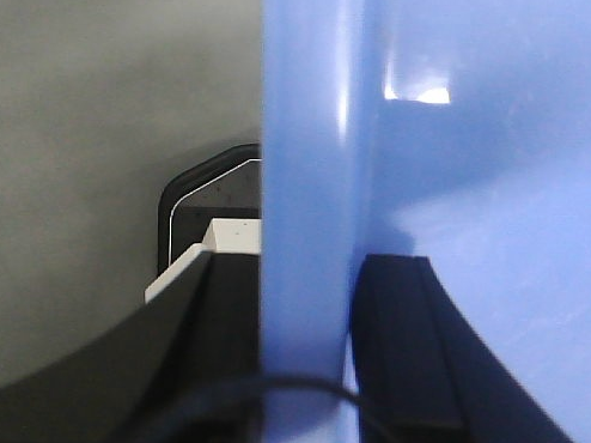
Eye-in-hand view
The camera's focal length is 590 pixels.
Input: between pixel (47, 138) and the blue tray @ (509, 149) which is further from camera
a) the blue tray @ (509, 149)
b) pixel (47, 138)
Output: b
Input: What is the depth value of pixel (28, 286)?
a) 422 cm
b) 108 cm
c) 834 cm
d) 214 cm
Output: b
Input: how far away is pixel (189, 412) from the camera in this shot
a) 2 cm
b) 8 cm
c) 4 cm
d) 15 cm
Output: b
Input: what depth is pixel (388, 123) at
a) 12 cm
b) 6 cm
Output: a
